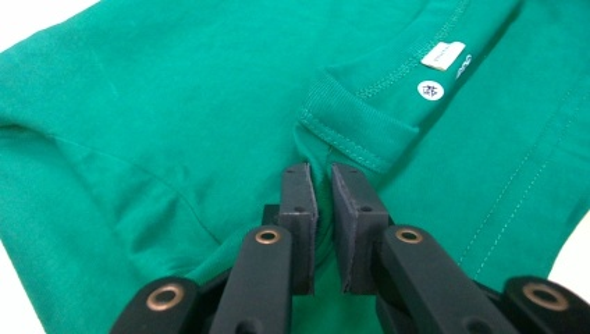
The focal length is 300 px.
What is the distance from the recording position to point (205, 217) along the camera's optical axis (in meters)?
0.10

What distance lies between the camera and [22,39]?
0.16 meters

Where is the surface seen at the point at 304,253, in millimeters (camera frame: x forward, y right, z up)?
(75, 2, -22)

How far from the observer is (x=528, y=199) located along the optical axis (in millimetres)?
101

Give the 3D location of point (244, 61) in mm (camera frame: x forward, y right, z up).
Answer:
(150, -25, 52)

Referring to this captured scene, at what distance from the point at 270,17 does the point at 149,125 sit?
95mm

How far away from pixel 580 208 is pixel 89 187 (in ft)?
0.55

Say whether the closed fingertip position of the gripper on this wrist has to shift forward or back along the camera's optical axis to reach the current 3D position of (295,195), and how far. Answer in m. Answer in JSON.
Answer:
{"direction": "back", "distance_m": 0.031}

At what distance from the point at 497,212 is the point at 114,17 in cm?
19.7

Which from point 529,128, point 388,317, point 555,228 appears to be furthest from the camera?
point 529,128

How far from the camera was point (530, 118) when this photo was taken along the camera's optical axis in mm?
124

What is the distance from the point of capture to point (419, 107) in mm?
124

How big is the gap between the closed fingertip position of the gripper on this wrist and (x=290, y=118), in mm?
32

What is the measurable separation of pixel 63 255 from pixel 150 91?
0.252 ft

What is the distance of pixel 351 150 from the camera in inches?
4.38

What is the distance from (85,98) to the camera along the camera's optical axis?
5.41 inches

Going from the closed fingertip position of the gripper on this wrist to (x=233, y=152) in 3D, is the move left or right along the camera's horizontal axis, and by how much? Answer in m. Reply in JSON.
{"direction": "left", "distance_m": 0.033}

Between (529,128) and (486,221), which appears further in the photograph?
(529,128)

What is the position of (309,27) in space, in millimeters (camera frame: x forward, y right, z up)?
(166, 8, 77)

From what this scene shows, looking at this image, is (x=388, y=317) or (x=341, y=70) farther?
(x=341, y=70)

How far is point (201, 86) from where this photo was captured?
0.452 ft

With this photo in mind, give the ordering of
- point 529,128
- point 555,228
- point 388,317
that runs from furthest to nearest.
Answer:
point 529,128 > point 555,228 > point 388,317

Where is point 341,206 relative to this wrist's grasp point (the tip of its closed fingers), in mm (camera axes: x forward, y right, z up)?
(-28, 4, -4)

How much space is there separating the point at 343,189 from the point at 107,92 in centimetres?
12.1

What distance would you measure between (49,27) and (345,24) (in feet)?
0.53

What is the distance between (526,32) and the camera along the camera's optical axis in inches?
6.48
